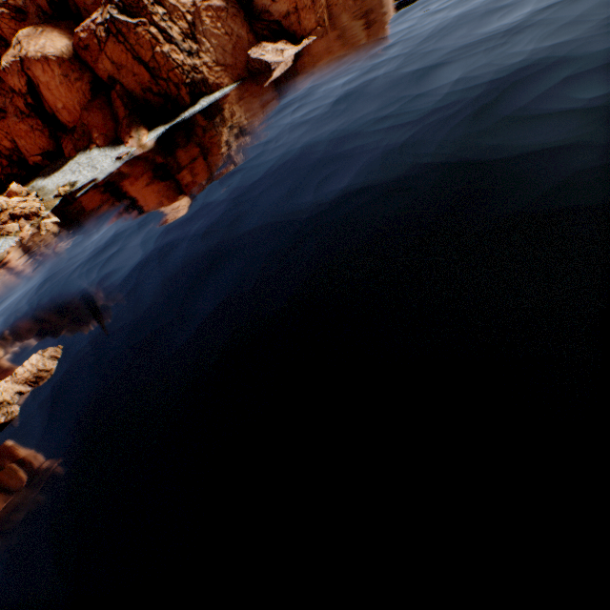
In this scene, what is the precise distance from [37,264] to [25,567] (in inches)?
1089

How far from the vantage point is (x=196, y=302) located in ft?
47.4

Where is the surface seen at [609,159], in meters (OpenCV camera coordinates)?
(10.30, -4.91, 10.31)

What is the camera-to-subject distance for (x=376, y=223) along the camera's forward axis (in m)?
12.9

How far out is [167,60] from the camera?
4475 centimetres

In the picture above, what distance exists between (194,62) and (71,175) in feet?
84.6

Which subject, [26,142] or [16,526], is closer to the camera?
[16,526]

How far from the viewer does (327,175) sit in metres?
17.3

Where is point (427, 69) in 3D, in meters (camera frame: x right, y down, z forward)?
(8.64, -16.64, 21.52)

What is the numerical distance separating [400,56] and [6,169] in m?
71.4

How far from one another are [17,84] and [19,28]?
942cm

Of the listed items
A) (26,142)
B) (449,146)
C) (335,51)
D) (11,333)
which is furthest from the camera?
(26,142)

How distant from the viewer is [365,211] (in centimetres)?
1378

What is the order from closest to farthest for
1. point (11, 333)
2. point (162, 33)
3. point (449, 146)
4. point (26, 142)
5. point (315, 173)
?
point (449, 146), point (315, 173), point (11, 333), point (162, 33), point (26, 142)

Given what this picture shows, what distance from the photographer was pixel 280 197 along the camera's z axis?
17.9 metres

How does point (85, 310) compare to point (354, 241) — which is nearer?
point (354, 241)

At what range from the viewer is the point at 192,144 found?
112ft

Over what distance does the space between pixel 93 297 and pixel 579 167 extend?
24691 mm

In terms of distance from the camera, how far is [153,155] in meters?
38.1

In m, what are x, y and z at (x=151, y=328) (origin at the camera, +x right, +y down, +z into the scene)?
(-7.35, 1.12, 14.57)

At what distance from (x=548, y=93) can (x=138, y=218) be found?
2744cm

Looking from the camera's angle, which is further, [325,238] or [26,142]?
[26,142]

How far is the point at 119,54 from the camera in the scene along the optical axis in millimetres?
44688
